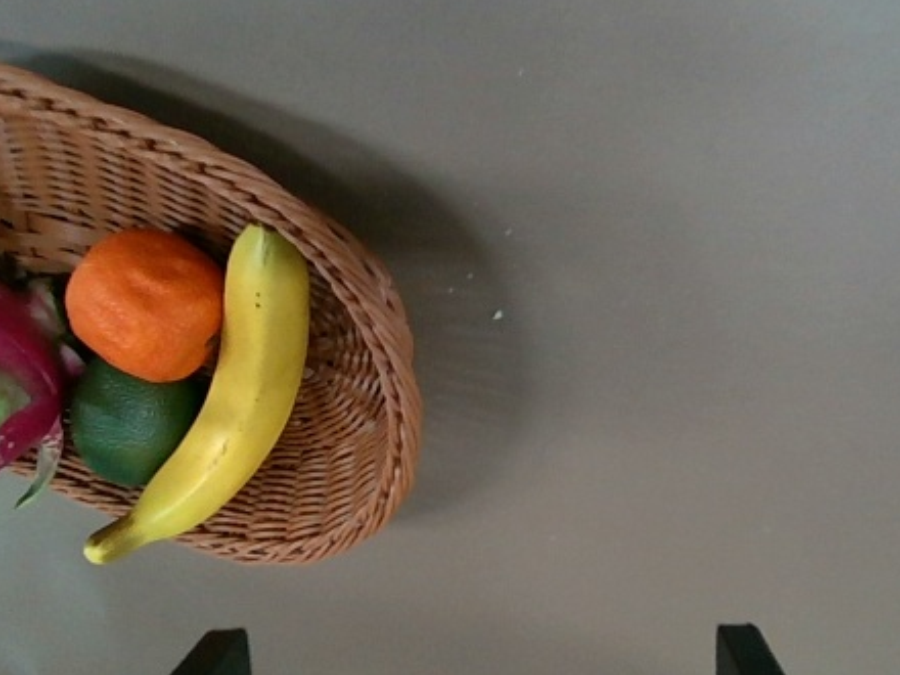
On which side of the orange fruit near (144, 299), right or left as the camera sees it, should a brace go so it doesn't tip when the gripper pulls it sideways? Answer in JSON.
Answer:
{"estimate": "right"}
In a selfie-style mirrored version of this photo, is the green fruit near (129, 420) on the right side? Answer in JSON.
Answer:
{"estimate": "yes"}
